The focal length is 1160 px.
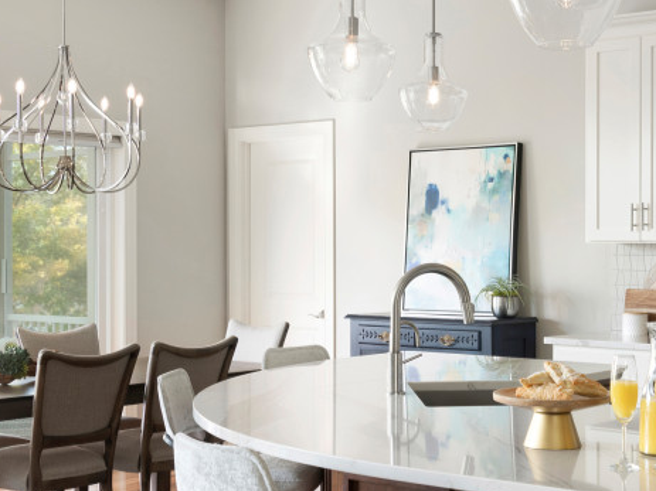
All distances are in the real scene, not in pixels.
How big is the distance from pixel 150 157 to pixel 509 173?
2.29 m

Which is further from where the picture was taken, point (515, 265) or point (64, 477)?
point (515, 265)

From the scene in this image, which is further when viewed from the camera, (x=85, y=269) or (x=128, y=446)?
(x=85, y=269)

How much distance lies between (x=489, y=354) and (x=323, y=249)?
161 centimetres

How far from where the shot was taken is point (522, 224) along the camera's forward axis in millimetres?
6006

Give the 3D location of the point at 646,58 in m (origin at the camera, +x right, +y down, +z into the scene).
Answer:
(1.46, -0.86, 5.21)

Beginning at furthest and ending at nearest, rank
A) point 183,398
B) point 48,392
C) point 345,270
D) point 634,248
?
1. point 345,270
2. point 634,248
3. point 48,392
4. point 183,398

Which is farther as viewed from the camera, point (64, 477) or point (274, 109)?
point (274, 109)

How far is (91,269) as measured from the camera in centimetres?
709

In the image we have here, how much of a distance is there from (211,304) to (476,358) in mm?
3524

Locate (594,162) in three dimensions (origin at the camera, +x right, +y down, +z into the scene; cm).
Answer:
(126, -40, 542)

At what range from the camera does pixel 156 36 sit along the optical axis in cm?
715

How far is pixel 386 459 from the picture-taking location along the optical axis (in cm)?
234

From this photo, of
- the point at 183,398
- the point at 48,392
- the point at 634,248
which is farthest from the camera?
the point at 634,248

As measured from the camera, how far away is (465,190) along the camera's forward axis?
20.4ft

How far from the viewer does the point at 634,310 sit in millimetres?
5431

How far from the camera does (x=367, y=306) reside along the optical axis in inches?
265

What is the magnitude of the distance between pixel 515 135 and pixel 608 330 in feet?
3.79

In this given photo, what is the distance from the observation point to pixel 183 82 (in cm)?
730

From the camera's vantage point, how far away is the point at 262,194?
24.1 feet

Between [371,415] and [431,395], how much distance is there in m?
0.40

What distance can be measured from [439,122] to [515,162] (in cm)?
189

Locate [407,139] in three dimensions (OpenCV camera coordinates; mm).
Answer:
(450, -602, 6581)
